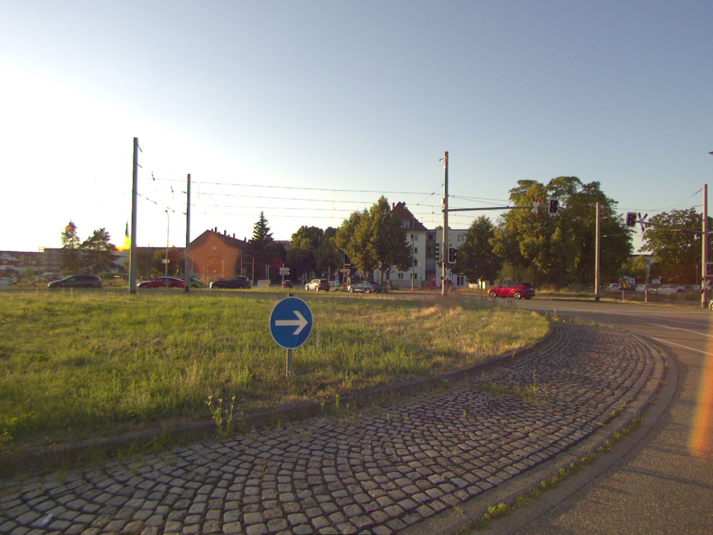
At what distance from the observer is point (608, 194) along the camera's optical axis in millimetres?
60696

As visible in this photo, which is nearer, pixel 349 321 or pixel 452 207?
pixel 349 321

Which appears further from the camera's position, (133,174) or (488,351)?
(133,174)

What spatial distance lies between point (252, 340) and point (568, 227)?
53.9 meters

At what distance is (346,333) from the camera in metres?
8.22

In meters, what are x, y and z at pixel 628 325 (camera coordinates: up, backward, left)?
(-1.78, -14.26, -8.62)

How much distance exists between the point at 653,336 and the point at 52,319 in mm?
14500

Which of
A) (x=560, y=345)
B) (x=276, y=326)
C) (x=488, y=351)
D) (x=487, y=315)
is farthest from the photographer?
(x=487, y=315)

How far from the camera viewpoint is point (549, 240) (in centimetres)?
4503

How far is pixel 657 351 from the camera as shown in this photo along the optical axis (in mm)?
8899

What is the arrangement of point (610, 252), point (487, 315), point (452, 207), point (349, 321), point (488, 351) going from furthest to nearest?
point (610, 252) > point (452, 207) > point (487, 315) > point (349, 321) > point (488, 351)

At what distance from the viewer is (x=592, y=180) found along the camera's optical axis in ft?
171

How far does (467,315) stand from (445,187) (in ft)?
47.8

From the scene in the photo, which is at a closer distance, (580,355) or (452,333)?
(580,355)

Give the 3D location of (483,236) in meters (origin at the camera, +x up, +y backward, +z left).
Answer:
(4.06, -60.22, -17.20)

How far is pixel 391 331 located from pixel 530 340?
2.74 meters

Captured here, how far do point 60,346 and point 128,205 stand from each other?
20167mm

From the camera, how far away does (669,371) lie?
7076mm

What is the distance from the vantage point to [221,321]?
9.31 meters

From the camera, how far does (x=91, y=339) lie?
633 cm

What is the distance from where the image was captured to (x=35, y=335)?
24.5 ft

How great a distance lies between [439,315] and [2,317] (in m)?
11.0

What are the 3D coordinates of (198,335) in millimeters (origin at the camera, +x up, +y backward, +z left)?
(-1097, -7234, 2633)
